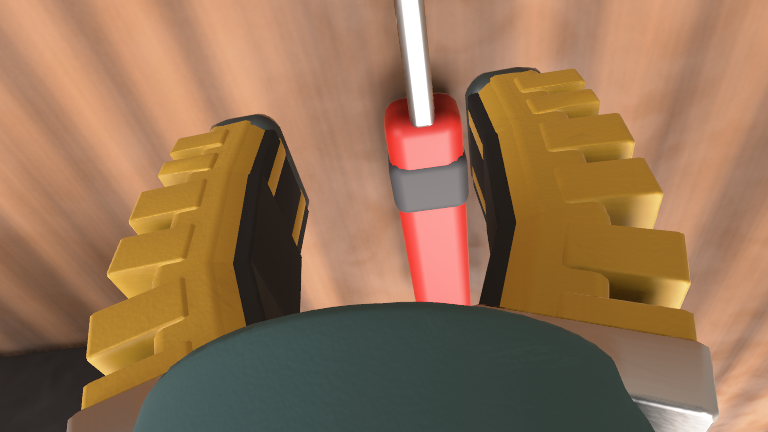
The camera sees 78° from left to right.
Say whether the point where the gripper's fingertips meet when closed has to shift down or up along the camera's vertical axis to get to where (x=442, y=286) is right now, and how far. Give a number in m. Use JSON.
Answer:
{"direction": "down", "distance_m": 0.049}

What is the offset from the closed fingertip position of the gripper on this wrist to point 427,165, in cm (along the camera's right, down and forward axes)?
(1.9, -1.0, 8.0)

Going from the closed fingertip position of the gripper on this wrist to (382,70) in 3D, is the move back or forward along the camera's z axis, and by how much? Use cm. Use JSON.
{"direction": "forward", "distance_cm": 7.8}

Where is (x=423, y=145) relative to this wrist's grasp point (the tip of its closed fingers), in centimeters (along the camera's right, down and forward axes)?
(1.7, -1.7, 7.3)

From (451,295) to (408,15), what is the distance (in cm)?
15.4

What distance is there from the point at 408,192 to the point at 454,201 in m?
0.022

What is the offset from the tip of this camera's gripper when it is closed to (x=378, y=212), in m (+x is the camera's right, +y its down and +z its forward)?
(-0.002, 0.009, 0.134)

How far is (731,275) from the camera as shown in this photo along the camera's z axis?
0.297 m

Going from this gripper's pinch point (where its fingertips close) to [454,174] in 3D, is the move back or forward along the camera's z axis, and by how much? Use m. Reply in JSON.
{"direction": "forward", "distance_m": 0.083}

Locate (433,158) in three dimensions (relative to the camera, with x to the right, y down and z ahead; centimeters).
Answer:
(2.0, -2.4, 19.6)

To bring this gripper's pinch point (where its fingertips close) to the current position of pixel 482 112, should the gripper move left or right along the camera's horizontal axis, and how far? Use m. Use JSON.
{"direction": "right", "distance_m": 0.022}

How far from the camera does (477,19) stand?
0.183 meters

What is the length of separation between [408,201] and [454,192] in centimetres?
2.1

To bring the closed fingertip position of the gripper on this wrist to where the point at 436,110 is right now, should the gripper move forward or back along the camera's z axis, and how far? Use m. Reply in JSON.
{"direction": "forward", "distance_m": 0.070}

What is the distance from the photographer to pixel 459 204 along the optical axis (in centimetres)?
21.3

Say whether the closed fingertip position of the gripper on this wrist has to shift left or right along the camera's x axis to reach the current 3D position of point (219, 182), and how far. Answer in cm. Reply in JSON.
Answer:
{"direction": "left", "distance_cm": 3.3}

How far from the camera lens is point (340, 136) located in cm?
21.8

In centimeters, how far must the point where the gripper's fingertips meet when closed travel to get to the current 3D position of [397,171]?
8.3

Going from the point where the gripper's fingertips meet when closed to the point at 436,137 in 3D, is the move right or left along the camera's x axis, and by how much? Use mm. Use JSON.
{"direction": "right", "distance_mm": 22}

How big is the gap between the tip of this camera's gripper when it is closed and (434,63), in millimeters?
95
